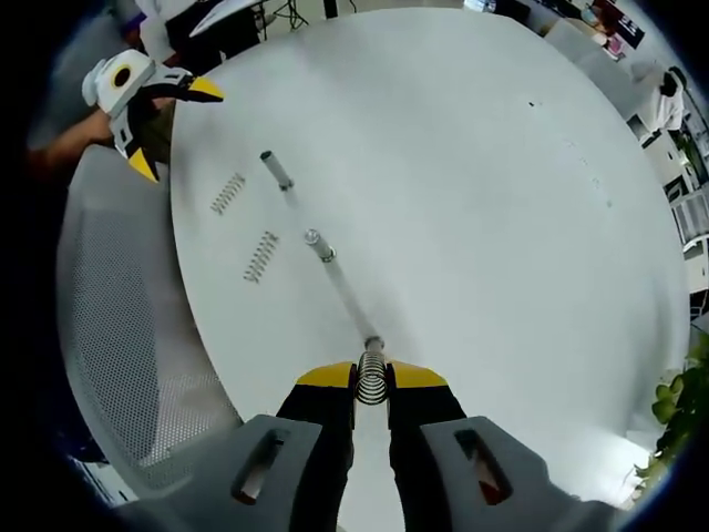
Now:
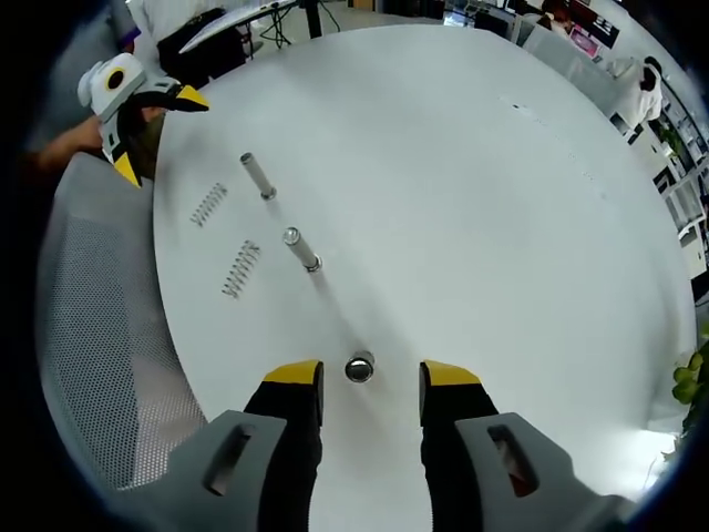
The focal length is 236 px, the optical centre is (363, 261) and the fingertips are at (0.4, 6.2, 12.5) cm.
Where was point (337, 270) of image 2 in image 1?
[351, 262]
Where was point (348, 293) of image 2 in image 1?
[360, 283]
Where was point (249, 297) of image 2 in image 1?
[269, 283]
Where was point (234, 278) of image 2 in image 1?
[255, 266]
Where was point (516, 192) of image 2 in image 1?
[522, 195]
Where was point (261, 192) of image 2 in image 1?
[279, 183]
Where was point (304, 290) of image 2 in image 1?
[319, 279]
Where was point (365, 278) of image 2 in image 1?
[375, 271]
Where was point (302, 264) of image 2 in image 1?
[318, 255]
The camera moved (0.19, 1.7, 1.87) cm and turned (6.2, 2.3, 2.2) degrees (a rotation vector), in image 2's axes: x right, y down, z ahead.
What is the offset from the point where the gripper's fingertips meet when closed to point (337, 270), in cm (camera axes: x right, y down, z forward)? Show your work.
Same point in image 1: (351, 262)
Lens distortion: small
Corrected for the turn = (351, 262) rotated by (-6.2, -2.3, -2.2) degrees = (342, 288)
Shift in y = 288 - 270 = 18 px
Pixels from centre = 288 - 261 = 27 px
Depth = (focal length * move down - pixels from centre * move ahead) / shift = (236 * 1.7 - 27 * 1.87) / 18 = (401.2 - 50.49) / 18 = 350.71 / 18 = 19.5 cm
Right of the camera = (x - centre x) * depth / focal length = (337 - 363) * 19.5 / 236 = -2.1 cm
Down from the camera = (y - centre y) * depth / focal length = (270 - 261) * 19.5 / 236 = 0.7 cm
Offset = (right, down, depth) - fingertips = (-2.1, 0.7, 19.5) - (0.4, 6.2, 12.5) = (-2.5, -5.5, 7.0) cm
Between the fingers? no
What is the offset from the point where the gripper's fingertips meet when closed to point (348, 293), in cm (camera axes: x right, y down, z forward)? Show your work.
Same point in image 1: (360, 283)
Lens distortion: small
Corrected for the turn = (360, 283) rotated by (-6.2, -2.3, -2.2) degrees = (352, 309)
Shift in y = 309 - 293 = 16 px
Pixels from centre = 309 - 261 = 48 px
Depth = (focal length * move down - pixels from centre * move ahead) / shift = (236 * 1.7 - 48 * 1.87) / 16 = (401.2 - 89.76) / 16 = 311.44 / 16 = 19.5 cm
Right of the camera = (x - centre x) * depth / focal length = (348 - 363) * 19.5 / 236 = -1.2 cm
Down from the camera = (y - centre y) * depth / focal length = (293 - 261) * 19.5 / 236 = 2.6 cm
Offset = (right, down, depth) - fingertips = (-1.2, 2.6, 19.5) - (0.4, 6.2, 12.5) = (-1.6, -3.6, 7.0) cm
Between the fingers? no
